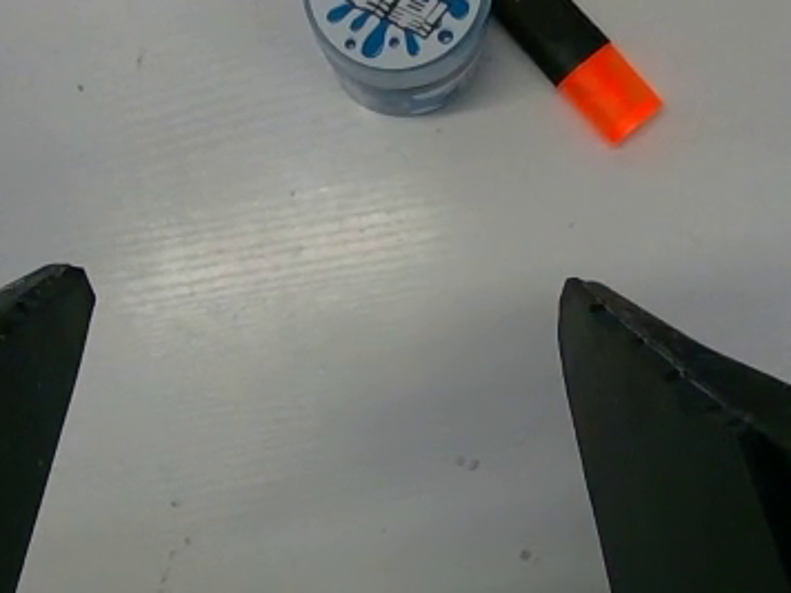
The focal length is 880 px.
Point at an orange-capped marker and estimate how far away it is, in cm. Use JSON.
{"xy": [558, 36], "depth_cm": 33.6}
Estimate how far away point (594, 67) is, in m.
0.333
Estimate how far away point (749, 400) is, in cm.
9.0
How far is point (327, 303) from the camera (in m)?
0.348
